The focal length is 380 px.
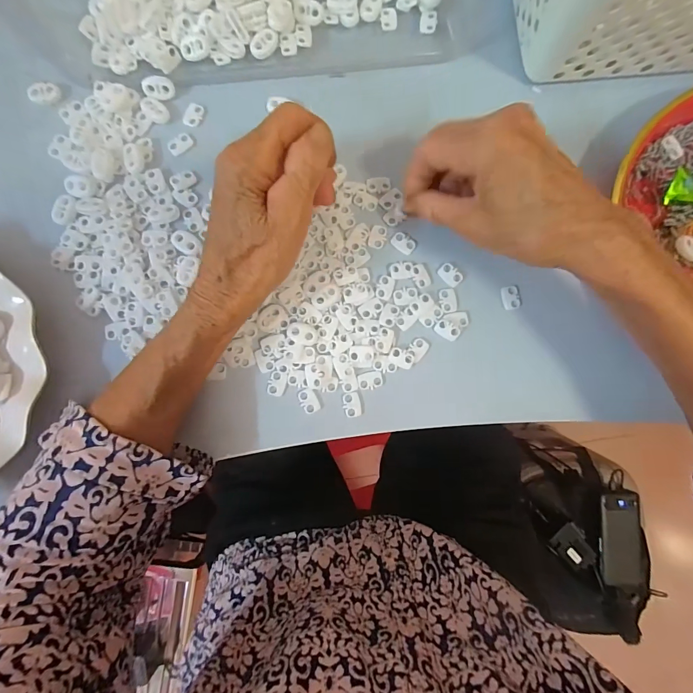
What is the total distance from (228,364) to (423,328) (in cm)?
14.5

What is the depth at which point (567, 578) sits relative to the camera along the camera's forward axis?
64.0 cm

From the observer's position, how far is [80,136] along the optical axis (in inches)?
10.90

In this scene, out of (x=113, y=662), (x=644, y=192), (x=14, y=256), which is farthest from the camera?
(x=644, y=192)

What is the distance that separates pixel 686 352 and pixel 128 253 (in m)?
0.349

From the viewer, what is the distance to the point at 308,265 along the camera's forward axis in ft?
0.922

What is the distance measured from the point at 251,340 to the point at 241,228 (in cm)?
9.4

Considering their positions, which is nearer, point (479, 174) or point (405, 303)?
point (479, 174)

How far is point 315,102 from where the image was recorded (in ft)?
0.964

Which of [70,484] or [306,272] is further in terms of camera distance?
[306,272]

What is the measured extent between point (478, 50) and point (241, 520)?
0.502 m

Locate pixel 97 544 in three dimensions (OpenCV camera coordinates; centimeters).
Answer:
(-14.3, 11.4, 21.7)

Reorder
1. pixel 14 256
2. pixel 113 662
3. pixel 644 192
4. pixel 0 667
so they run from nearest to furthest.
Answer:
pixel 0 667
pixel 113 662
pixel 14 256
pixel 644 192

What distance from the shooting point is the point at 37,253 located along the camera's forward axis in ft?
0.875

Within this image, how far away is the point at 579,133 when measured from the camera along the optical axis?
299 millimetres

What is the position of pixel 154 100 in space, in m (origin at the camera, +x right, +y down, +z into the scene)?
(-0.144, -0.184, 0.282)

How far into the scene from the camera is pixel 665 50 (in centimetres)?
27.3

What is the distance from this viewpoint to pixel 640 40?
0.852 feet

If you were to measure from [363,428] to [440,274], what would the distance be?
0.422 ft

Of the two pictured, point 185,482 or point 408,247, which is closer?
point 185,482

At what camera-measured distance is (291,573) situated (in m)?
0.350

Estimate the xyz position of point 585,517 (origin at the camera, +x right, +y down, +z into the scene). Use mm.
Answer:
(425, 304, 672)

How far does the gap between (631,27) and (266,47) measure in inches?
9.75
